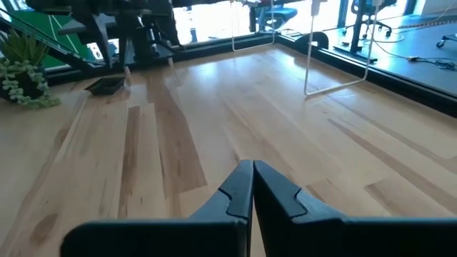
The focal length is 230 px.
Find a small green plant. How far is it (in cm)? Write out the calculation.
Pixel: (24, 52)
Endpoints: (18, 34), (33, 108)
Size in the image = √((33 - 18)² + (108 - 34)²) = 76 px
Actual size ≈ 14.8 cm
Depth = focal length · actual size / size in the image = 230 · 14.8 / 76 = 44.8 cm
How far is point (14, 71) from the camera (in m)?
0.434
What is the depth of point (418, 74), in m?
2.329
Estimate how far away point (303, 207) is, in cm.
6.4
